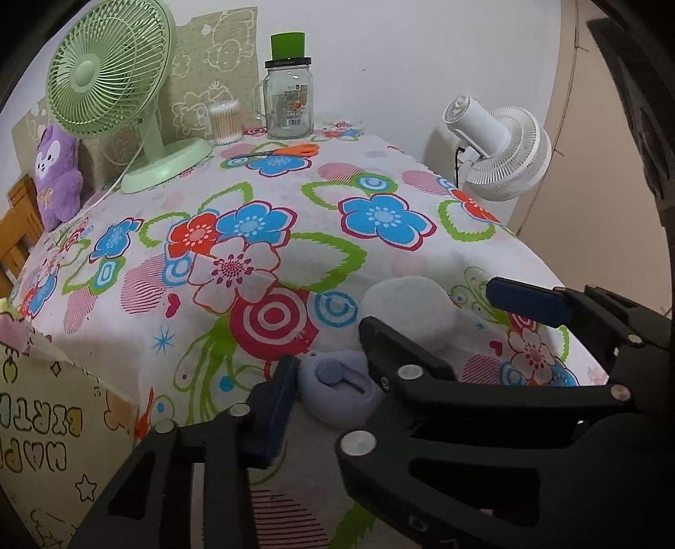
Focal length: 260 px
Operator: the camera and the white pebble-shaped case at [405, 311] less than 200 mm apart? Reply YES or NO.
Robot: YES
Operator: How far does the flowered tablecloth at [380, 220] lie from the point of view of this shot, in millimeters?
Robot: I'd estimate 208 mm.
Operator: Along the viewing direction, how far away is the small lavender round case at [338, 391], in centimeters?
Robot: Close to 10.6 cm.
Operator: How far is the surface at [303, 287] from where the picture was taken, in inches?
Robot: Depth: 6.3 in.
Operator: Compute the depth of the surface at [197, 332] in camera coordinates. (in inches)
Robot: The depth is 5.4 in.
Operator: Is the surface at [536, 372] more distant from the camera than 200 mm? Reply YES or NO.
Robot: NO
